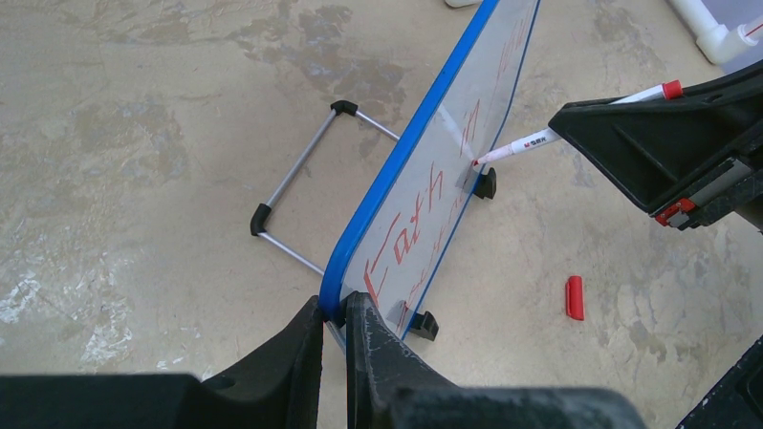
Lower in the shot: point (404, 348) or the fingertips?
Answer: Point (404, 348).
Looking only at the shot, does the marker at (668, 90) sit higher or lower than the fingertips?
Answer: Higher.
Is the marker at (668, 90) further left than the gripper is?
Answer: No.
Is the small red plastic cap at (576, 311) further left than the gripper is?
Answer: No.
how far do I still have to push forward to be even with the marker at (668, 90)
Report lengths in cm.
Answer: Approximately 12.8 cm.
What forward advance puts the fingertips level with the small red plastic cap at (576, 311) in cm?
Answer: Approximately 11.9 cm.
